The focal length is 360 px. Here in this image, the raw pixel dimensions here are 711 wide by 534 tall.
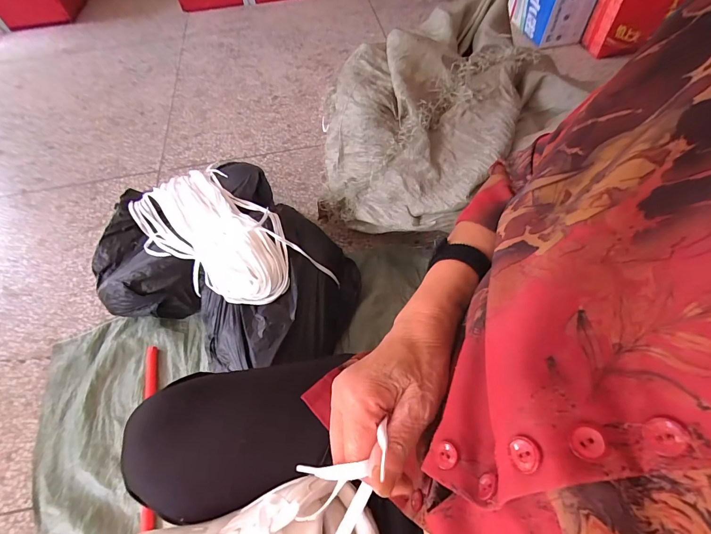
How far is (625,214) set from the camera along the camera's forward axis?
0.517 feet

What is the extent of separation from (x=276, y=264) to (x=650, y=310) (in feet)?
2.171

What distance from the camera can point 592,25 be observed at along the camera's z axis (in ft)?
4.673

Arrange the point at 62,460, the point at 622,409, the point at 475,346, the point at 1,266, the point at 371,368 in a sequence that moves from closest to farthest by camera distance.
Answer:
1. the point at 622,409
2. the point at 475,346
3. the point at 371,368
4. the point at 62,460
5. the point at 1,266

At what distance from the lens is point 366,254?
100.1 centimetres

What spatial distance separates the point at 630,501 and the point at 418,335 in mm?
154

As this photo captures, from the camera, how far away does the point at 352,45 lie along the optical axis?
1.744 meters

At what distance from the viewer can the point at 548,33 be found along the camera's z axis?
60.17 inches

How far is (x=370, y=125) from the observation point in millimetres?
799

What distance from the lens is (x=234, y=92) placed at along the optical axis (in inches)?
60.25

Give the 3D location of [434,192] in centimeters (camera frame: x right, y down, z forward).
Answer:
(17.4, -16.3, 79.0)

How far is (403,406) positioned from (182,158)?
134.3 centimetres

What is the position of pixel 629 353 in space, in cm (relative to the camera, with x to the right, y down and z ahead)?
(11.1, 3.5, 14.5)

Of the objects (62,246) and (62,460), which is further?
(62,246)

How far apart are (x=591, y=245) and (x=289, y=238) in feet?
2.143

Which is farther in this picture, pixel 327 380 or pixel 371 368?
pixel 327 380

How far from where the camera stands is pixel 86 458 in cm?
74.8

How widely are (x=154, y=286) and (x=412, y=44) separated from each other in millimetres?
808

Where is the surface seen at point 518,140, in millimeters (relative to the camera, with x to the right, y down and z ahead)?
(352, -273, 775)

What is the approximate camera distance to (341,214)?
0.932 meters

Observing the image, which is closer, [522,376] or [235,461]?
[522,376]

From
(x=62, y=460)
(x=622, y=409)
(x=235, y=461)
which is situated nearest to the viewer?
(x=622, y=409)

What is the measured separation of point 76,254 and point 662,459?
1.333 meters
